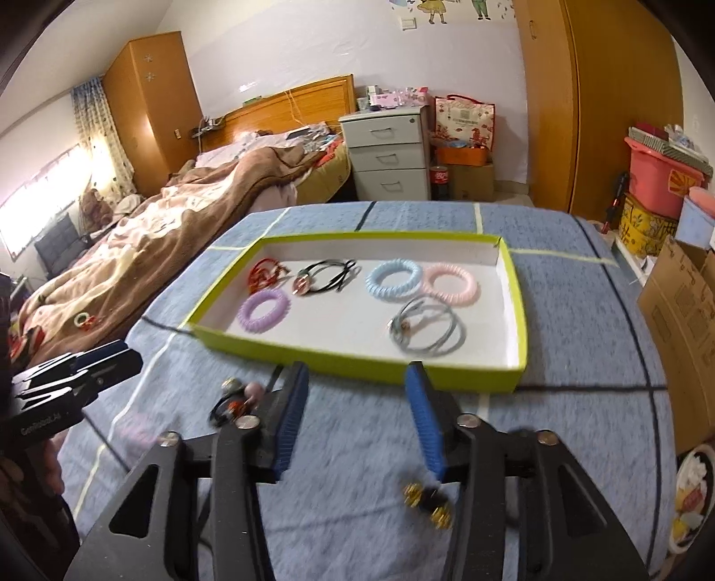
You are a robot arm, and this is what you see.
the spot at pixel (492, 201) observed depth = 143 cm.
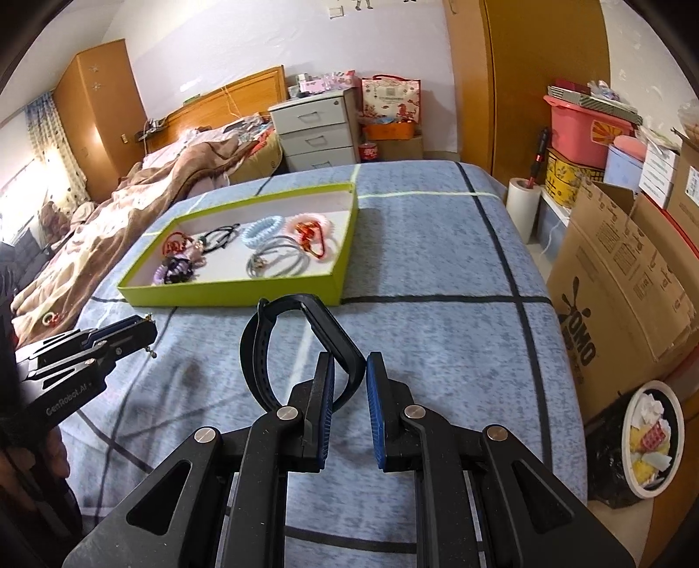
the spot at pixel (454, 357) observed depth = 15 cm.
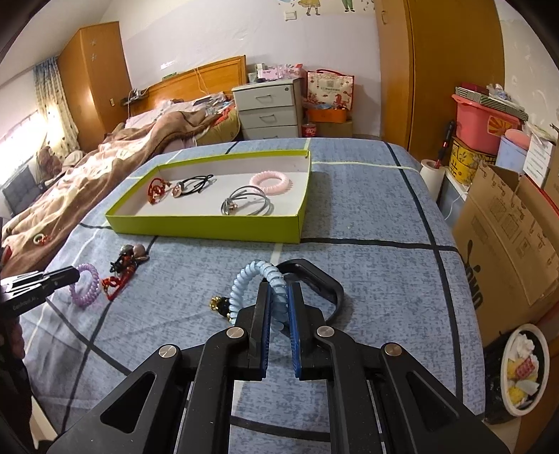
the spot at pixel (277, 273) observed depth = 12 cm.
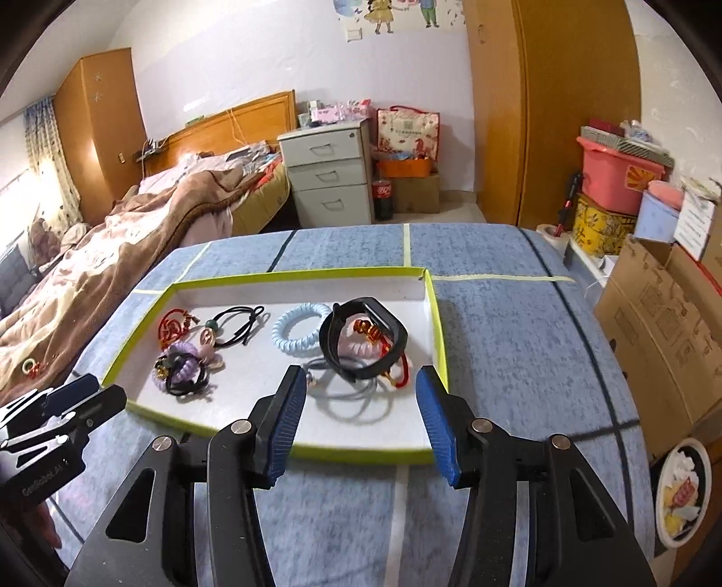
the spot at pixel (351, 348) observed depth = 20 cm.
